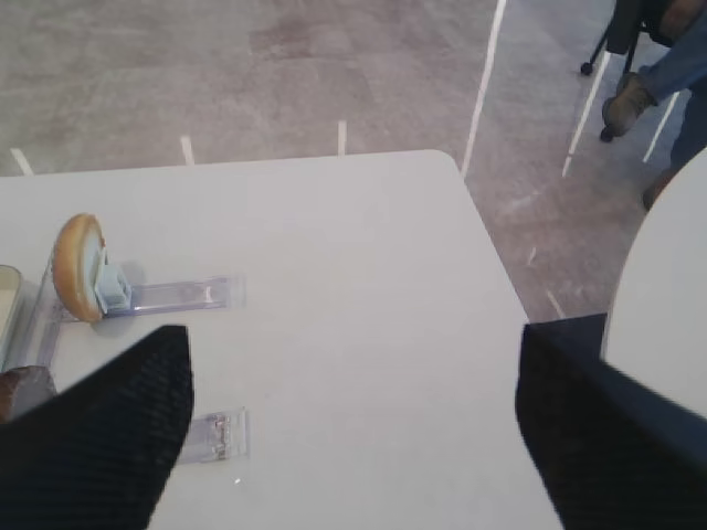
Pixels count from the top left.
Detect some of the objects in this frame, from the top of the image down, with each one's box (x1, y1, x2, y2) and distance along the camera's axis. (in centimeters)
1. black office chair: [580, 0, 673, 142]; 180.2 cm
2. white round table: [604, 149, 707, 417]; 58.9 cm
3. bread bun: [52, 213, 105, 322]; 44.3 cm

